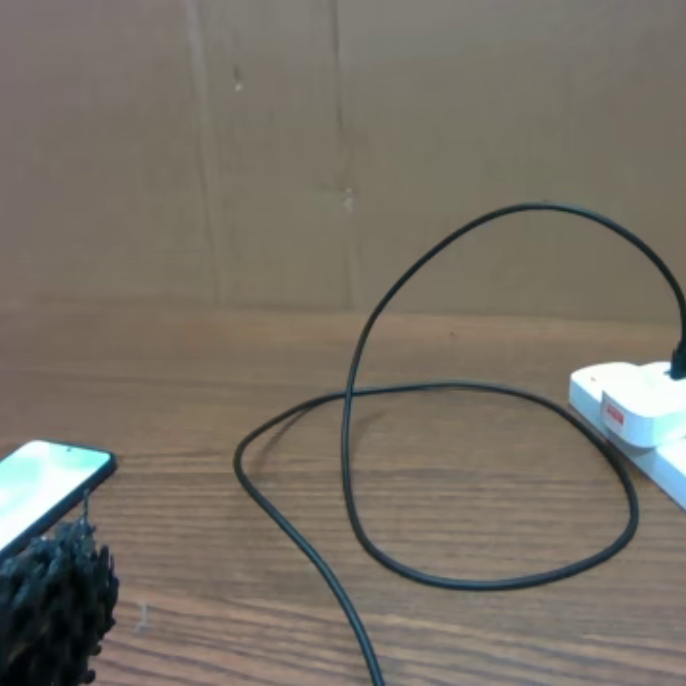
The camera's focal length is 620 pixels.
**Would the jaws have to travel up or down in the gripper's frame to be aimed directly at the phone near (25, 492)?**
down

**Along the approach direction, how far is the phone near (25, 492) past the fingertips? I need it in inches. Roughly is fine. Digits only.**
9

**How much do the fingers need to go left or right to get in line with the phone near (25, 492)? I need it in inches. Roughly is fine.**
10 left

